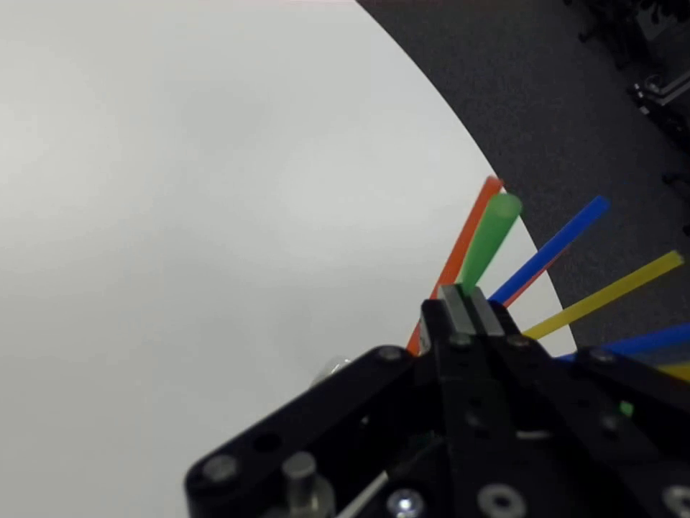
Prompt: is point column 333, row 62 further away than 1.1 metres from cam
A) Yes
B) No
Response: B

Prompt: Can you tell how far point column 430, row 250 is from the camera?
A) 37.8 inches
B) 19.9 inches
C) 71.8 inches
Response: B

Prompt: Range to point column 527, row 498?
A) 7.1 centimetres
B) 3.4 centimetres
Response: A

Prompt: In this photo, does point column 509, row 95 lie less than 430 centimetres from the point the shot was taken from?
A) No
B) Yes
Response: B

